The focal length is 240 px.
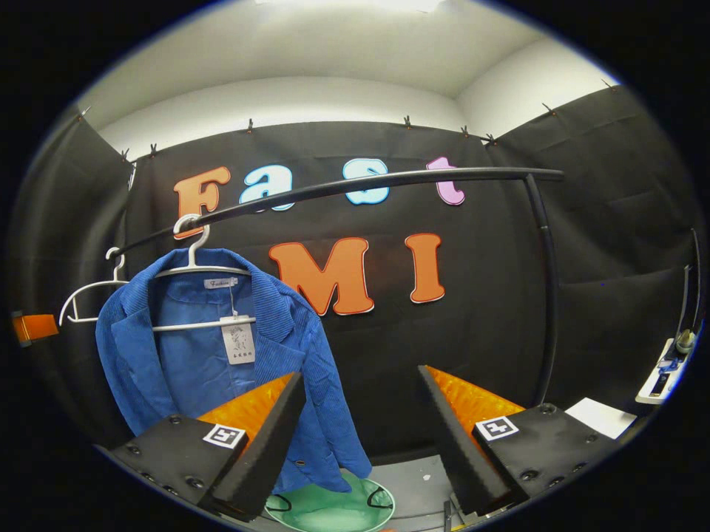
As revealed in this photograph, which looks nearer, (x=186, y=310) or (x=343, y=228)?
(x=186, y=310)

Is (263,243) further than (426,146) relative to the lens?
No

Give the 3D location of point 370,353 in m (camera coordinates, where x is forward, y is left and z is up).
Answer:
(0.877, -0.061, -0.393)

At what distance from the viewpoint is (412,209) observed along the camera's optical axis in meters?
0.98

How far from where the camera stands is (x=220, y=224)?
2.773ft

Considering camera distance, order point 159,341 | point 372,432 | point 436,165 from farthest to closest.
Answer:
1. point 436,165
2. point 372,432
3. point 159,341

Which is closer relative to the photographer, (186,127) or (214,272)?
(214,272)

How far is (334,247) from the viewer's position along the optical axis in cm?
90.2

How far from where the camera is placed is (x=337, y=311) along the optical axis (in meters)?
0.87

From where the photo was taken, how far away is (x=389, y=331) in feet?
2.94

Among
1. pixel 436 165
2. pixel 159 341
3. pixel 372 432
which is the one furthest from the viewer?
pixel 436 165

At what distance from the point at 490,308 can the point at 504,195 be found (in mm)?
734

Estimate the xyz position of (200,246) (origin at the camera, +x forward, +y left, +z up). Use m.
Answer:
(0.329, 0.254, 0.038)

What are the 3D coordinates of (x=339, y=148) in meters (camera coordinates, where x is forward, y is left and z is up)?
(1.008, 0.075, 0.643)

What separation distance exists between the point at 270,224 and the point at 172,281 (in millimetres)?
628

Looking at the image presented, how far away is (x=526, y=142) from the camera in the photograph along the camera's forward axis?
0.94 metres

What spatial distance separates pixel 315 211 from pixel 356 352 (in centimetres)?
65.8

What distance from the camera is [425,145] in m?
1.11

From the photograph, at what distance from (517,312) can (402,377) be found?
71.7cm

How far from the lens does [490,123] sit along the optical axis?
1323 millimetres

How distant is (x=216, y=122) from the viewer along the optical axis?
948mm

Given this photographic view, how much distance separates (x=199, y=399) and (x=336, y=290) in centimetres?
65.0

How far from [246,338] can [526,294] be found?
1275 millimetres
